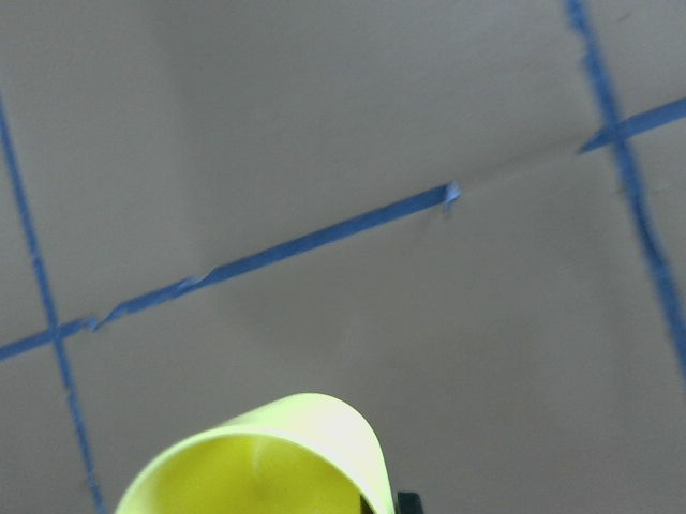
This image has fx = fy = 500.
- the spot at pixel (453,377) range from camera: 29.6 cm.
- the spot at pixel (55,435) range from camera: 37.3 cm.
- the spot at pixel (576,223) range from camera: 27.8 cm.
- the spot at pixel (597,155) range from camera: 27.5 cm.
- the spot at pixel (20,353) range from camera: 38.0 cm.
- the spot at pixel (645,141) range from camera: 26.8 cm.
